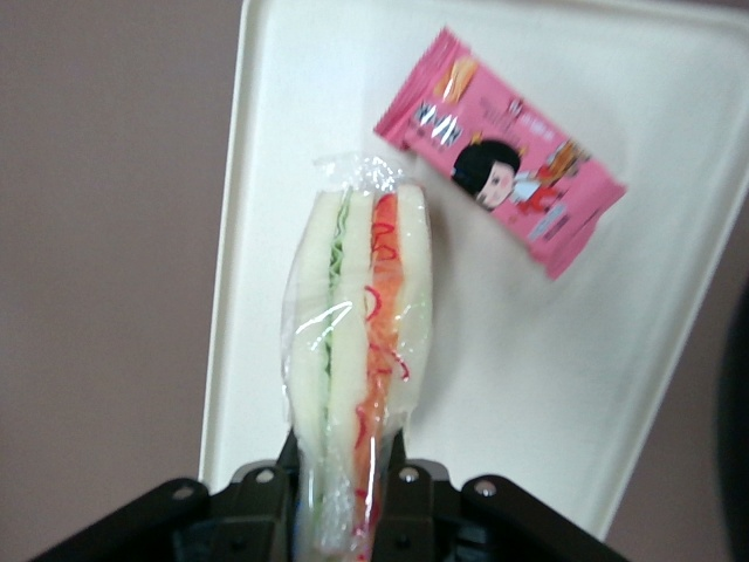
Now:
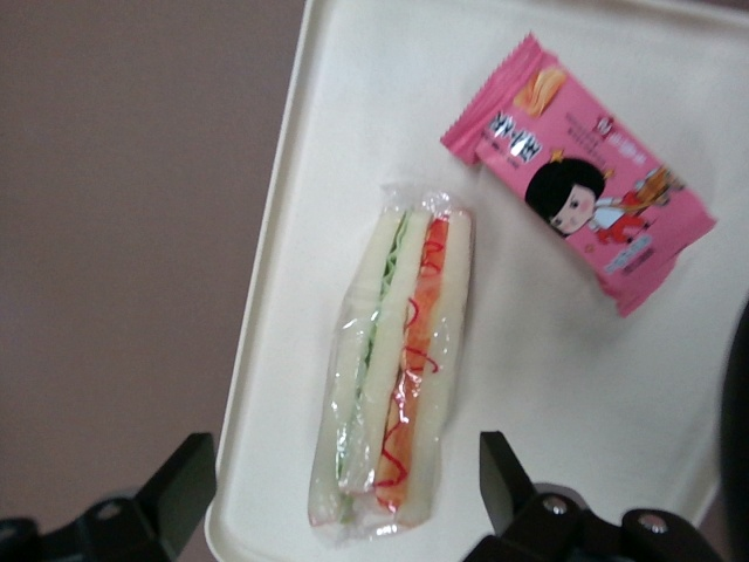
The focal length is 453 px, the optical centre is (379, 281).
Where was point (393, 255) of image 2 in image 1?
[338, 241]
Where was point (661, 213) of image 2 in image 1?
[572, 183]
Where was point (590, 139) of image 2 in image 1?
[504, 121]
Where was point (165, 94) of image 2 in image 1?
[119, 103]
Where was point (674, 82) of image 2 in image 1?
[583, 62]
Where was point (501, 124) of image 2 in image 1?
[425, 112]
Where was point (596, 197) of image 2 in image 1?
[514, 172]
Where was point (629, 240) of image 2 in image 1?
[546, 209]
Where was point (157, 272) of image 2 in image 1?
[129, 272]
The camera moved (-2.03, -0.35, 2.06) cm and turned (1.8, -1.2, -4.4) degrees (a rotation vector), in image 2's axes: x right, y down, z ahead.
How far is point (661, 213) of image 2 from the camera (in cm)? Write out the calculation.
Same point in image 1: (572, 183)
Lens distortion: small
Without the rotation = (572, 183) rotated by (-1.8, 1.2, 4.4) degrees = (589, 212)
Shift in x = 589 - 661 = -72 px
Pixels from centre = 589 - 379 = 210 px
Depth = (focal length · move right - pixels from centre · move ahead) / shift = (453 · (-2.03) - 210 · 2.06) / (-72) = (-919.59 - 432.6) / (-72) = -1352.19 / (-72) = 18.8 cm
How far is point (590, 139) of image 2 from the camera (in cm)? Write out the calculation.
Same point in image 1: (504, 121)
Lens distortion: small
Without the rotation = (504, 121) rotated by (-1.8, 1.2, 4.4) degrees = (524, 146)
Shift in x = 524 - 590 = -66 px
Pixels from centre = 524 - 379 = 145 px
Depth = (focal length · move right - pixels from centre · move ahead) / shift = (453 · (-2.03) - 145 · 2.06) / (-66) = (-919.59 - 298.7) / (-66) = -1218.29 / (-66) = 18.5 cm
